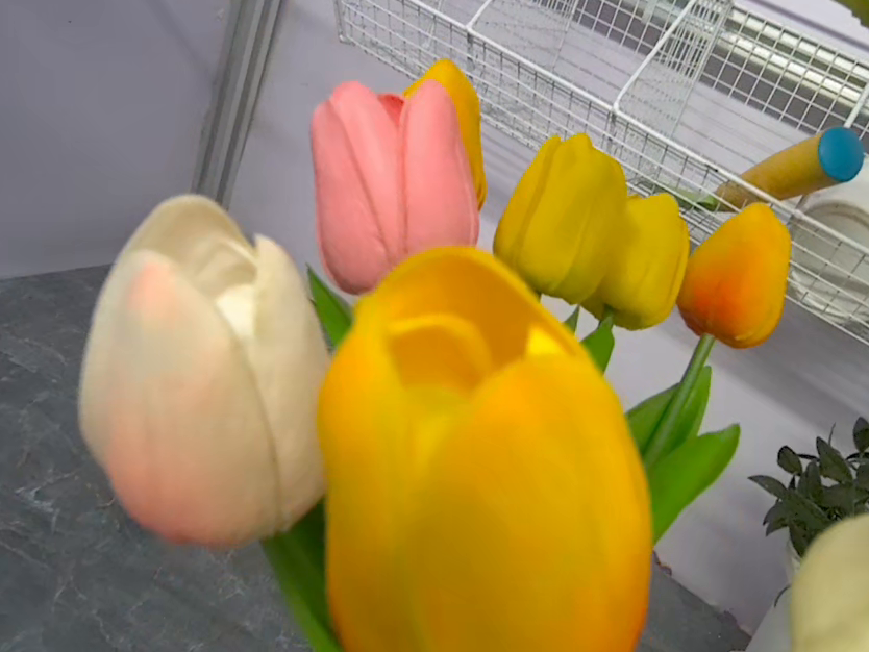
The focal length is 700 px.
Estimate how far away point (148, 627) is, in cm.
36.7
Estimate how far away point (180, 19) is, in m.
0.645
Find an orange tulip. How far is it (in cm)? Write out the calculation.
Location: (734, 283)
Opposite edges: (719, 340), (760, 204)
Size in the image = √((760 - 719)² + (340 - 204)²) = 142 px
Real size ≈ 4.2 cm
Distance from the camera = focal length · real size / size in the image = 700 · 4.2 / 142 = 20.7 cm
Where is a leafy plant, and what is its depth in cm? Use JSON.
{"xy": [832, 487], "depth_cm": 40.7}
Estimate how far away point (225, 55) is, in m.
0.702
